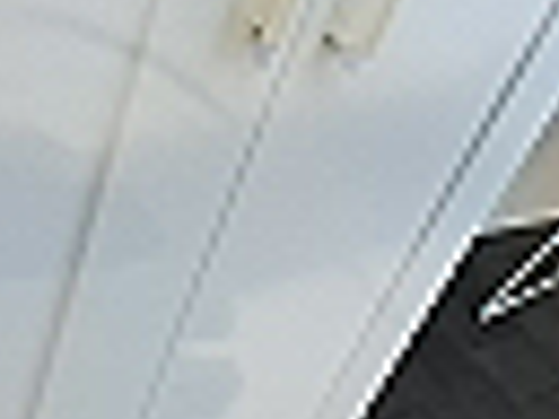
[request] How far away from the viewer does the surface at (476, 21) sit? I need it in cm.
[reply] The surface at (476, 21) has a depth from the camera of 61.8 cm.
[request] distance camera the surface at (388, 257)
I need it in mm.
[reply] The distance between the lens and the surface at (388, 257) is 778 mm.
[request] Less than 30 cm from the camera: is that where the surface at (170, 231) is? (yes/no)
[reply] No
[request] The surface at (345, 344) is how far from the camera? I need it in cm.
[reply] The camera is separated from the surface at (345, 344) by 85.0 cm.
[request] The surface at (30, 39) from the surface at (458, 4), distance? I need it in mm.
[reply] Measured in 3D, the distance from the surface at (30, 39) to the surface at (458, 4) is 322 mm.
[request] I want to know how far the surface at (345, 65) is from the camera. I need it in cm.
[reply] From the viewpoint of this photo, the surface at (345, 65) is 55.7 cm away.
